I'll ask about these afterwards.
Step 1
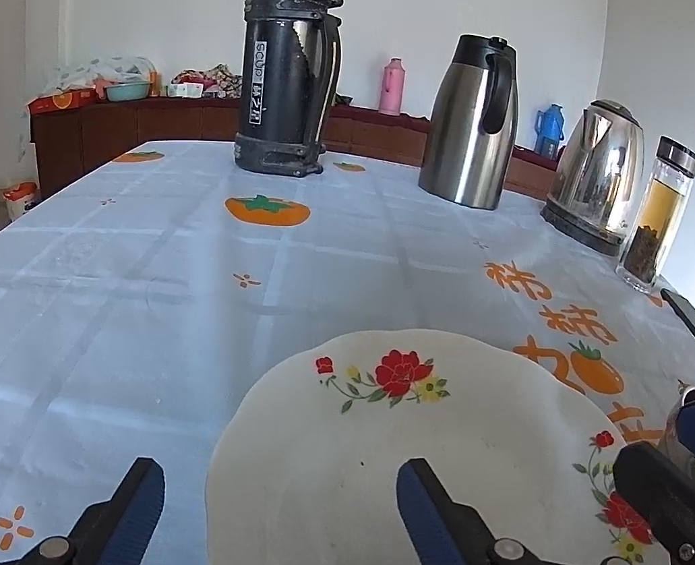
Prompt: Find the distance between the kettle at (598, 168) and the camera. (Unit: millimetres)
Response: 567

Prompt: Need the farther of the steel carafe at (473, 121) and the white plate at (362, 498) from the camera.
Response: steel carafe

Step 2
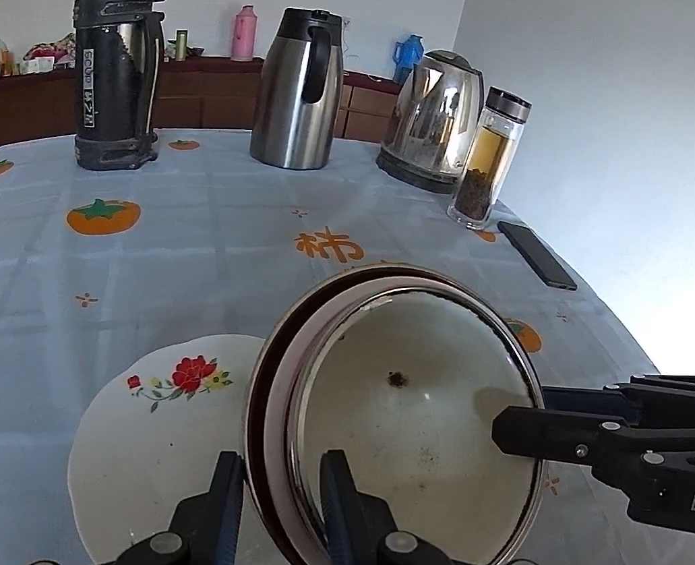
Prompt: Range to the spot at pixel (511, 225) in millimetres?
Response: 669

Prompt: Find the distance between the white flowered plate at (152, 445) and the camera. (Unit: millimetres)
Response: 196

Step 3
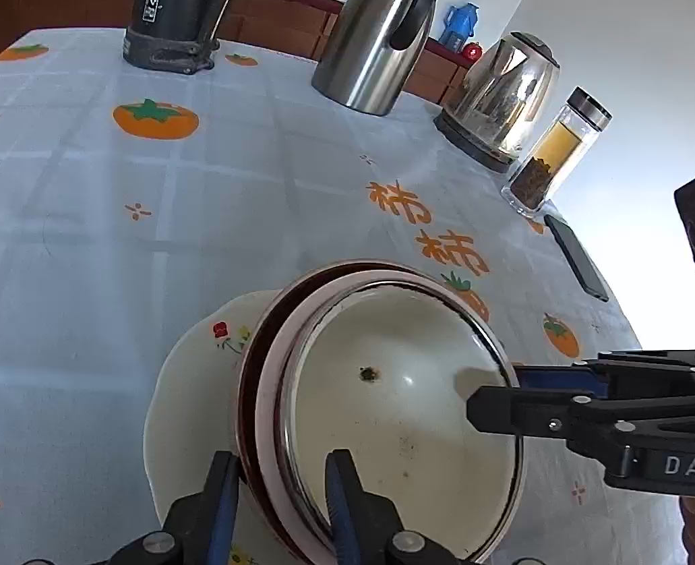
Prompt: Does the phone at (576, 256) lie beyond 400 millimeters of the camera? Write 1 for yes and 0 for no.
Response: 1

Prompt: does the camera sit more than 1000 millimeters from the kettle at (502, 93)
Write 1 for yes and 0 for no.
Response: 0

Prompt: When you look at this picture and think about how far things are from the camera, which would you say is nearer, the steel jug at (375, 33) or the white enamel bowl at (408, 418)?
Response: white enamel bowl

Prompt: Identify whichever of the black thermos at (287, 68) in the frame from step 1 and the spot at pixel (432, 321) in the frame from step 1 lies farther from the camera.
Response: black thermos at (287, 68) in the frame from step 1

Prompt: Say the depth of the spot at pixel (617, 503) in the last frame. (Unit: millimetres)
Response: 289

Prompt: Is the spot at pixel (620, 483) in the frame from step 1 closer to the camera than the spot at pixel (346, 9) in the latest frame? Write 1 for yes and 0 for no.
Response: 1

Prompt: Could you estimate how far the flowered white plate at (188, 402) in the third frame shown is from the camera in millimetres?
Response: 154

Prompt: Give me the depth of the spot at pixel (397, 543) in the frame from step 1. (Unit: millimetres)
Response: 132

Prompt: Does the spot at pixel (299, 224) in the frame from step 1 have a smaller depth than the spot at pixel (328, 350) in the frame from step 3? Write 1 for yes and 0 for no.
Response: 0

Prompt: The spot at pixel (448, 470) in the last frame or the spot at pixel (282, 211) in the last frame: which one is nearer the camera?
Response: spot at pixel (448, 470) in the last frame

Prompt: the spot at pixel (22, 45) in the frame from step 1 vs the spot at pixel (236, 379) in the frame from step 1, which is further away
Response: spot at pixel (22, 45) in the frame from step 1

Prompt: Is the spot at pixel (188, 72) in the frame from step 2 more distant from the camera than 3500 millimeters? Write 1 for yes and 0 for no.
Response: 0

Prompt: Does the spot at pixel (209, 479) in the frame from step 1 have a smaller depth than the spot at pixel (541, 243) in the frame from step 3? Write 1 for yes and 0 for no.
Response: 1

